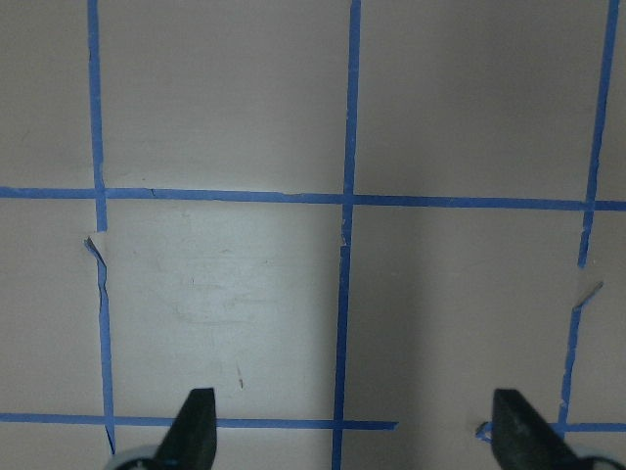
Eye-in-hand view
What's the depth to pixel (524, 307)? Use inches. approximately 18.4 inches
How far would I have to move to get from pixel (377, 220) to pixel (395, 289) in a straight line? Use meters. approximately 0.073 meters
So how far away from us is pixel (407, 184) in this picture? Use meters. approximately 0.446 meters
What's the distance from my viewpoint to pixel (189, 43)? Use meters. approximately 0.422 meters
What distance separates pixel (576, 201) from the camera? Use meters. approximately 0.451 meters
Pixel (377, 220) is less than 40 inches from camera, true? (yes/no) yes
